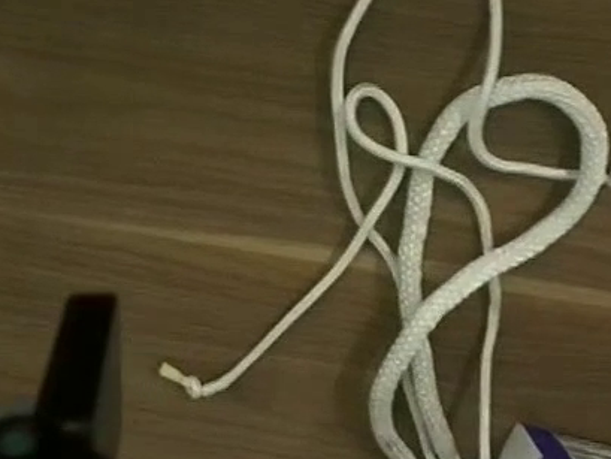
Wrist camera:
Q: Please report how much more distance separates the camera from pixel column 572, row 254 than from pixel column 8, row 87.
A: Pixel column 572, row 254 sits 4.2 inches further back.
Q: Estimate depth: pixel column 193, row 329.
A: Looks like 24.9 inches.
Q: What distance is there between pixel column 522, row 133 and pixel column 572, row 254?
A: It's about 3.4 inches.
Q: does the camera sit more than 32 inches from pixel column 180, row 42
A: no
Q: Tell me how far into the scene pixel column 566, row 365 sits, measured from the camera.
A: It's 27.2 inches away.
